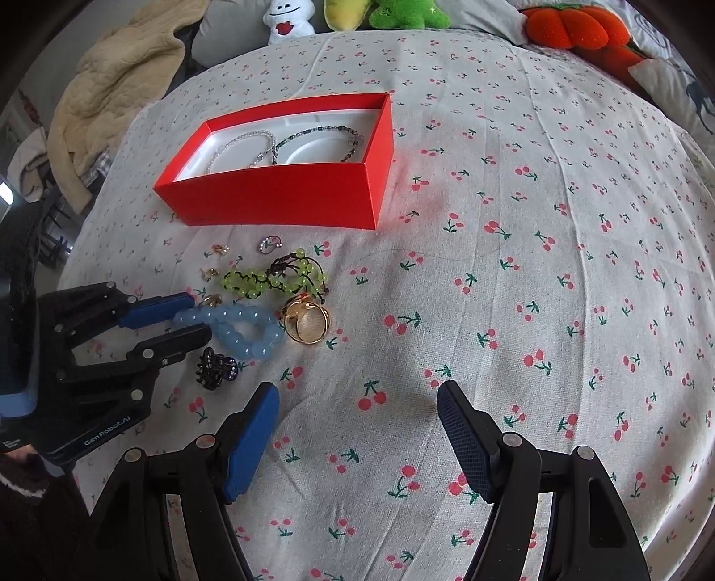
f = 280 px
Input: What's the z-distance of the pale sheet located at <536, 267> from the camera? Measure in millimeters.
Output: I'd say 141 millimeters.
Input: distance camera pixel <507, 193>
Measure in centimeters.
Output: 16.6 centimeters or so.
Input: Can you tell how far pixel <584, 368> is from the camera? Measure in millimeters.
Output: Maybe 115 millimeters.
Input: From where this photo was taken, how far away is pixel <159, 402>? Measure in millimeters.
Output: The depth is 148 millimeters.
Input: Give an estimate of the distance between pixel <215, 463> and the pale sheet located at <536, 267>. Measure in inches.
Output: roughly 7.2 inches
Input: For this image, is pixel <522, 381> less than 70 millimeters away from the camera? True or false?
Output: False.
